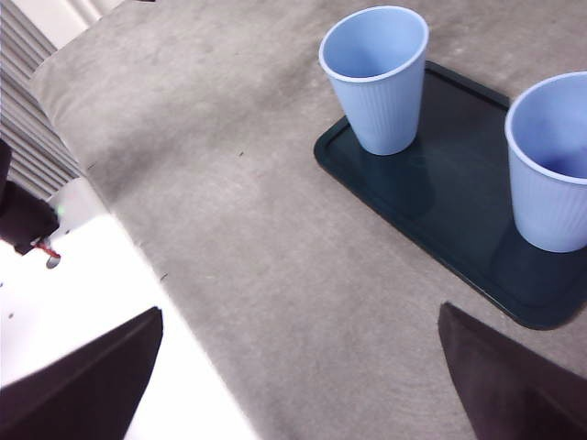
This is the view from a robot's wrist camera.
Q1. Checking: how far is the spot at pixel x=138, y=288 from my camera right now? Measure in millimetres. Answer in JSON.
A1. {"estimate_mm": 412}

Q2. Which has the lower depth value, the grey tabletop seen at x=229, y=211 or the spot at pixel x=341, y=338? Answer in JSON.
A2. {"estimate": "spot at pixel x=341, y=338"}

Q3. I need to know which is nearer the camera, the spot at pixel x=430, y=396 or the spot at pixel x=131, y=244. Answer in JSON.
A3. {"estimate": "spot at pixel x=430, y=396"}

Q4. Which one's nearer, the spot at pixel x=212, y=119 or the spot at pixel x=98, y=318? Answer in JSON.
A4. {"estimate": "spot at pixel x=98, y=318"}

